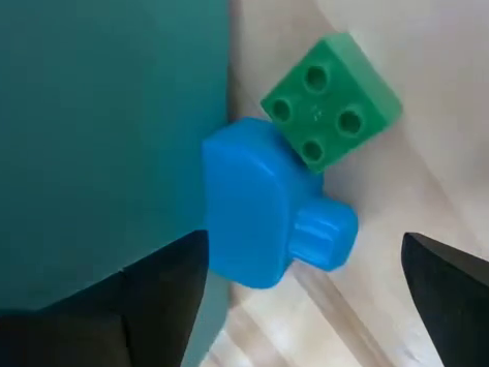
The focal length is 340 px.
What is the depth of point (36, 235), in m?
0.077
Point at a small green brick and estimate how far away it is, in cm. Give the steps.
Location: (331, 104)
Edges: (285, 136), (372, 69)
Span in the image = sqrt((372 - 285)^2 + (136 - 69)^2) = 110 px
Real span: about 3.5 cm
Distance from the camera = focal length * real span / span in the image = 340 * 3.5 / 110 = 10.8 cm
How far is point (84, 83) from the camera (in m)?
0.081
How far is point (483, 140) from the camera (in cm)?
10.4
